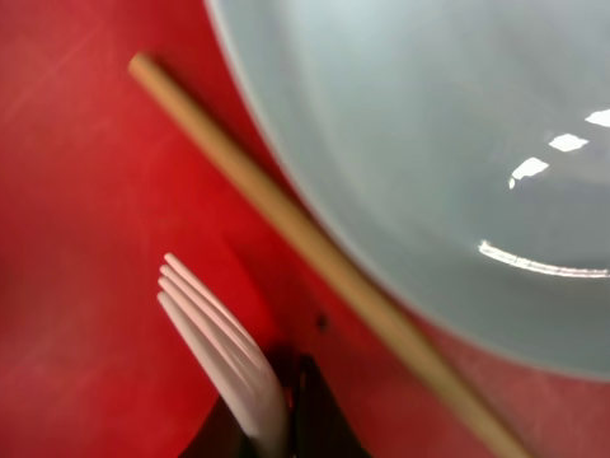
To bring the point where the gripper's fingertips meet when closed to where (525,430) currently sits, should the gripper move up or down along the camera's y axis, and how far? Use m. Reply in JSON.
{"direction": "down", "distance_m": 0.020}

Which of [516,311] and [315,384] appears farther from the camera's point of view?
[516,311]

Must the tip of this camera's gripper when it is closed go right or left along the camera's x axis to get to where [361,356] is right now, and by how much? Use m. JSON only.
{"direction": "right", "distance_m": 0.020}

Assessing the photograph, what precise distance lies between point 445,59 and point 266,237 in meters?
0.053

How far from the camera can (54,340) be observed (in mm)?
93

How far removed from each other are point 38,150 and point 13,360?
5.1 centimetres

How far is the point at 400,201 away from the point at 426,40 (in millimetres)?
33

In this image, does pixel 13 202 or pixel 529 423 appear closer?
pixel 13 202

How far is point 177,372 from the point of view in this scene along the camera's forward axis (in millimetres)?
98

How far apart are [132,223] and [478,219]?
7.7cm

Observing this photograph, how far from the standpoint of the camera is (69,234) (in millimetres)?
87

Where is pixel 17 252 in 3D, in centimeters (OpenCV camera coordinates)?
(-6.3, 0.5, 8.7)

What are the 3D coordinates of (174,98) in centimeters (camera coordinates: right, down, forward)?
(-2.7, -2.7, 8.2)

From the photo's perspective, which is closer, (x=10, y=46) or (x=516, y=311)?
(x=10, y=46)

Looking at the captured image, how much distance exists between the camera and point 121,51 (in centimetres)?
8.0

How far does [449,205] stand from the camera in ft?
0.305

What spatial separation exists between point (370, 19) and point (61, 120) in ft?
0.216

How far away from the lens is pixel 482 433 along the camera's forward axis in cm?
11.1

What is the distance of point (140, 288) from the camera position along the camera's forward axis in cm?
9.2

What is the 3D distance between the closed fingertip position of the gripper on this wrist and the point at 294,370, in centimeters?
0.7

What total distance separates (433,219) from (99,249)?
75mm

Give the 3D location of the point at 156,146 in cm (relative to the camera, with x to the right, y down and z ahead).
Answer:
(-3.1, -1.7, 8.5)

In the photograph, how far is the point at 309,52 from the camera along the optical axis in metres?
0.083

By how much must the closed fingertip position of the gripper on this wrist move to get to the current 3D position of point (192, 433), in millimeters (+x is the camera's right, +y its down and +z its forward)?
(-22, 18, 8)

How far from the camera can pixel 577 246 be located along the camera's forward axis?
97mm
